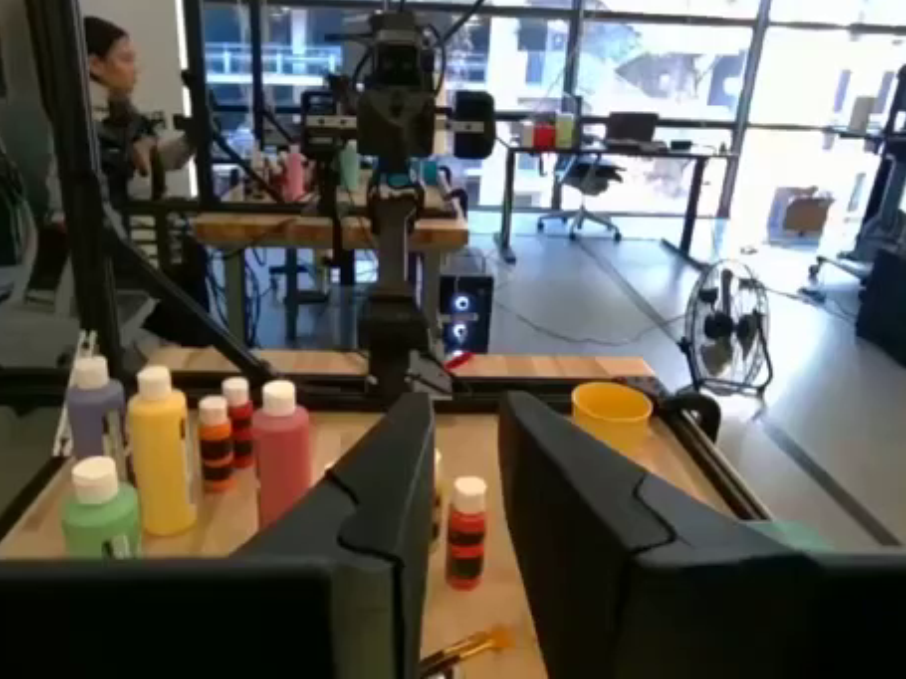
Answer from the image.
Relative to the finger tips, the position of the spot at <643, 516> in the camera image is lower.
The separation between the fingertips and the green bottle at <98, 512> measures 40.7 cm.
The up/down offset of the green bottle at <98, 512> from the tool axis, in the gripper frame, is 22.0 cm down.
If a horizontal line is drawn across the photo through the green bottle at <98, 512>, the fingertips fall above it.
